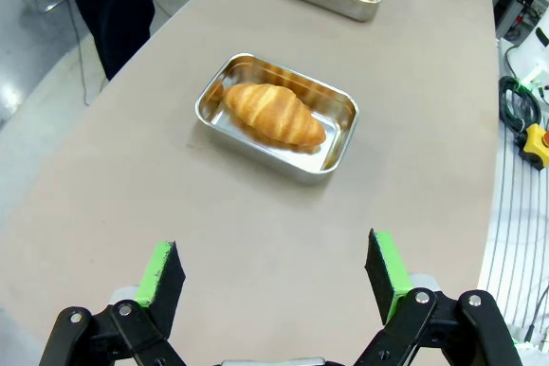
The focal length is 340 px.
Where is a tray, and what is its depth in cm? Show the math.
Location: (333, 106)
Edges: (254, 158), (297, 73)
Size in the image = sqrt((297 - 254)^2 + (158 - 73)^2) = 95 px
Physical size: about 12.6 cm
Depth = focal length * physical size / size in the image = 340 * 12.6 / 95 = 45.1 cm
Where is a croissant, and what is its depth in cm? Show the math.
Location: (269, 108)
Edges: (229, 88), (326, 136)
Size in the image = sqrt((326 - 229)^2 + (136 - 88)^2) = 108 px
Physical size: about 14.3 cm
Depth = focal length * physical size / size in the image = 340 * 14.3 / 108 = 45.0 cm
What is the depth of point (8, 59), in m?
1.605
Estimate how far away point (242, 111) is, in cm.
43.7
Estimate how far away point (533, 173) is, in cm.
63.7
